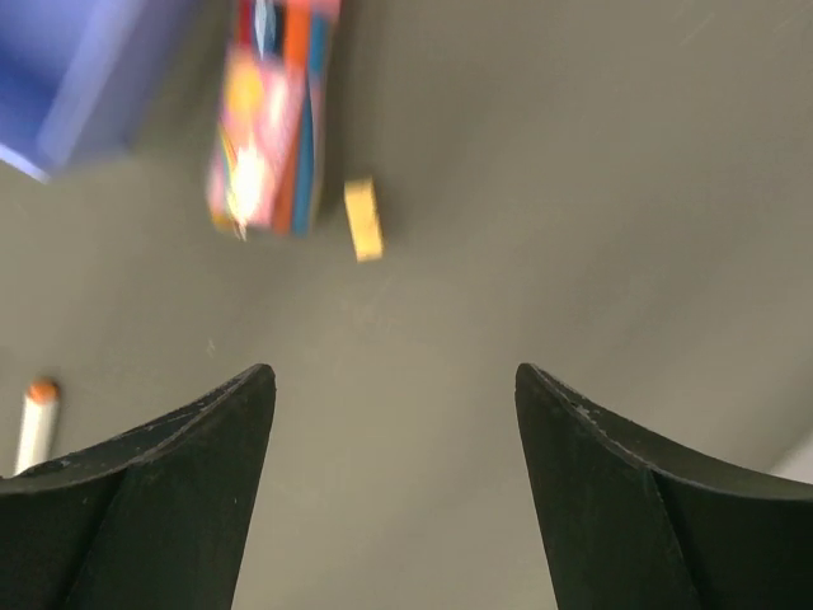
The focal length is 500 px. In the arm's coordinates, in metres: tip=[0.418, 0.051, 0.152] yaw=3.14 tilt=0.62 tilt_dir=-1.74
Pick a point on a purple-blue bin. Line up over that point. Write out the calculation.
Purple-blue bin: at (99, 57)
Going straight down, the gripper lands at: (370, 286)
Offset right in the image ≈ -0.090 m
Offset up in the image ≈ 0.094 m
Image right, in the arm's axes = (cos(yaw), sin(yaw)) = (cos(3.14), sin(3.14)) = (-1.000, 0.002)
Image up, in the arm's axes = (-sin(yaw), cos(yaw)) = (-0.002, -1.000)
Move = offset right · image right + offset up · image up = -0.090 · (-1.000, 0.002) + 0.094 · (-0.002, -1.000) = (0.090, -0.094) m
New position = tip + move = (0.418, 0.051) + (0.090, -0.094) = (0.508, -0.043) m
Length of the move = √(0.090² + (-0.094)²) = 0.130 m
Lined up before the move (within 0.02 m)? 0.130 ≥ 0.02, so no
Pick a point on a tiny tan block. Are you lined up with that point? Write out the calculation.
Tiny tan block: at (360, 193)
Going straight down, the gripper lands at: (370, 286)
Offset right in the image ≈ -0.006 m
Offset up in the image ≈ 0.049 m
Image right, in the arm's axes = (cos(yaw), sin(yaw)) = (cos(3.14), sin(3.14)) = (-1.000, 0.002)
Image up, in the arm's axes = (-sin(yaw), cos(yaw)) = (-0.002, -1.000)
Move = offset right · image right + offset up · image up = -0.006 · (-1.000, 0.002) + 0.049 · (-0.002, -1.000) = (0.006, -0.049) m
New position = tip + move = (0.418, 0.051) + (0.006, -0.049) = (0.424, 0.002) m
Length of the move = √(0.006² + (-0.049)²) = 0.049 m
Lined up (within 0.02 m)? 0.049 ≥ 0.02, so no
